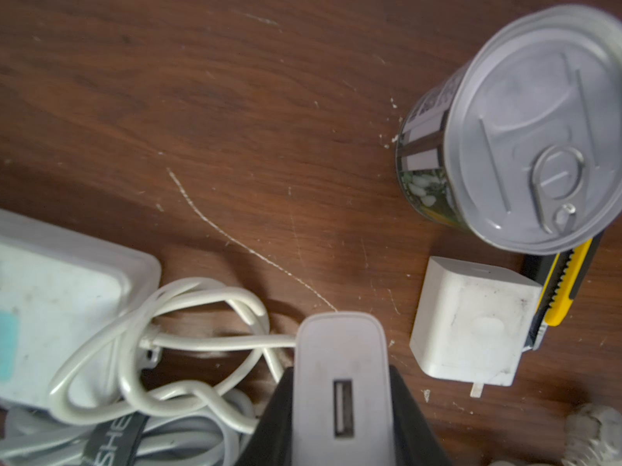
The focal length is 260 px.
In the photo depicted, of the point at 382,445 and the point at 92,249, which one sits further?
the point at 92,249

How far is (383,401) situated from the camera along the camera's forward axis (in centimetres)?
7.3

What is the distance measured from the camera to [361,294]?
15.9cm

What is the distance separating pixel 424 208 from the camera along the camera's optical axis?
128 mm

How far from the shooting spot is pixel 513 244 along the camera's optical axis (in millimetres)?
89

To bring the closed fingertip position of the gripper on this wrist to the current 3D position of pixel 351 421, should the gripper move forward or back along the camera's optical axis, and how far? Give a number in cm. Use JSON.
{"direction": "back", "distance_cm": 2.4}

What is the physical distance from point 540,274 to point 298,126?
162 mm

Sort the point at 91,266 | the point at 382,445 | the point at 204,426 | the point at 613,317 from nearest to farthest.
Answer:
the point at 382,445 < the point at 91,266 < the point at 204,426 < the point at 613,317

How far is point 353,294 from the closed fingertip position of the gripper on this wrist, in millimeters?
69

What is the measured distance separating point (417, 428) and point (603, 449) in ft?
0.630

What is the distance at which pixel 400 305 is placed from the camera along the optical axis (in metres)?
0.160

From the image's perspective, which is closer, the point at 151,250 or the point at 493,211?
the point at 493,211

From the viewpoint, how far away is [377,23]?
13.2 cm

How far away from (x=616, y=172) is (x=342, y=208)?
0.109m

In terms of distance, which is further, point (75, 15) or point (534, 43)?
point (75, 15)

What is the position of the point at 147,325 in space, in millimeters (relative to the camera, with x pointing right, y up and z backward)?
(-77, -41, -129)

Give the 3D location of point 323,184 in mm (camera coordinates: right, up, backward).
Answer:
(8, 25, -146)

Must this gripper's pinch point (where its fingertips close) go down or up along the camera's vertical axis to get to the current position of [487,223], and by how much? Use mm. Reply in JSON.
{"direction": "up", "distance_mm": 54}

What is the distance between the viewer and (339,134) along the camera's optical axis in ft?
0.463

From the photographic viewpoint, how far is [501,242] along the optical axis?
8.9cm

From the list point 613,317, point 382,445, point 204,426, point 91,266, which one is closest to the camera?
point 382,445

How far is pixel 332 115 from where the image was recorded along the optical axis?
0.139 metres

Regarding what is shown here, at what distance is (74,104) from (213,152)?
0.070 m

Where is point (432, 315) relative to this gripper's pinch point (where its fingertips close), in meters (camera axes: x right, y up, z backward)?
(0.059, 0.009, -0.042)

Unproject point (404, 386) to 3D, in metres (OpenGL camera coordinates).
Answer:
(0.029, -0.044, -0.078)

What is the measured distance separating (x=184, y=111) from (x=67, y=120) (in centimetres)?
5.8

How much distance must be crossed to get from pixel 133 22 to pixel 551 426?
35.1 centimetres
